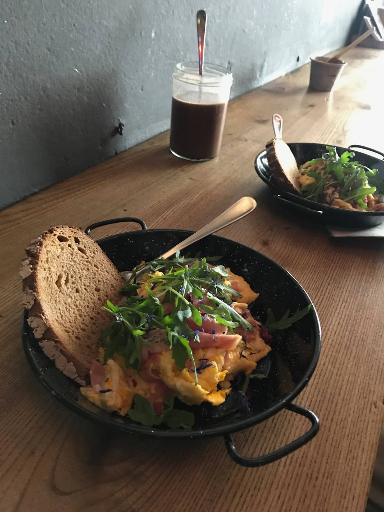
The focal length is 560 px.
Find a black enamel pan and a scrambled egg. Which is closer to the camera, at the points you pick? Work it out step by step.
Black enamel pan: pixel (274, 367), depth ≈ 39.0 cm
Scrambled egg: pixel (184, 379), depth ≈ 34.8 cm
Compare the depths: 34.8 < 39.0
Answer: scrambled egg
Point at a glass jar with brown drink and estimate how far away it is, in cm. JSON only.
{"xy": [198, 110], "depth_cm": 65.2}
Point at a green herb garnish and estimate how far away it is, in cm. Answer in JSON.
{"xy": [175, 321], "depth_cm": 36.2}
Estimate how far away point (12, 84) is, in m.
0.501
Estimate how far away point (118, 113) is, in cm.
67.1
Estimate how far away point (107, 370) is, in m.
0.357
